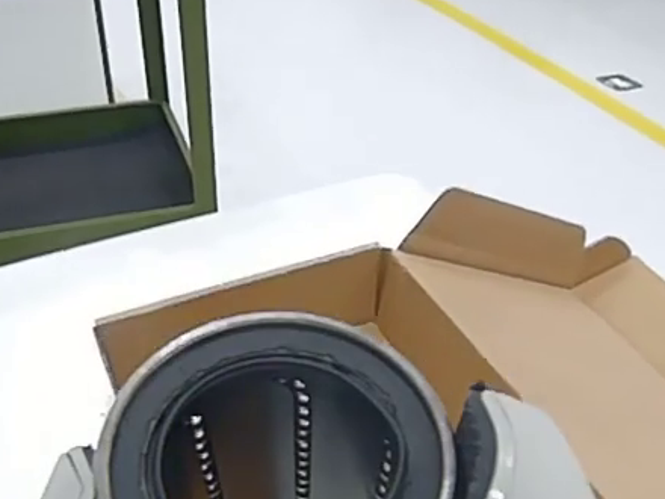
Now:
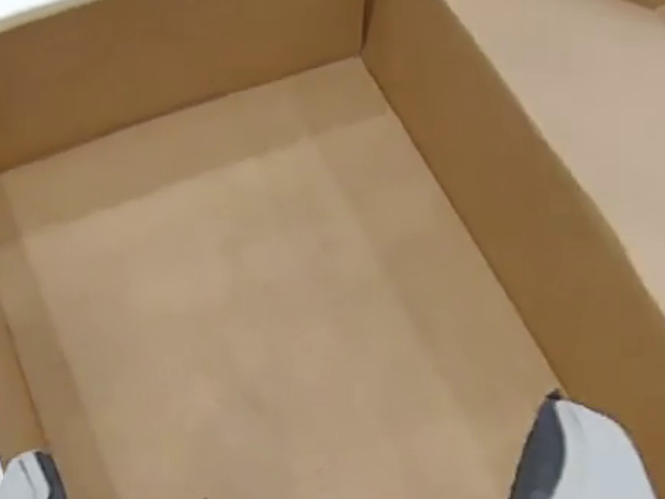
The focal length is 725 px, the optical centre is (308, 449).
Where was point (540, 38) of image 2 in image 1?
[486, 308]
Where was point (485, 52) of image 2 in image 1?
[451, 316]
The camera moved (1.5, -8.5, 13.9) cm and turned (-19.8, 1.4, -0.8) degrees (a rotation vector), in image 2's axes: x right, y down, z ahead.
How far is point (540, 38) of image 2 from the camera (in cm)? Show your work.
Match in image 1: (486, 308)
Lens distortion: too large to triangulate
Estimated depth ~ 29.9 cm
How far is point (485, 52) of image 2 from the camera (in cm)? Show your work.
Match in image 1: (451, 316)
Lens distortion: too large to triangulate
Estimated depth ~ 27.1 cm
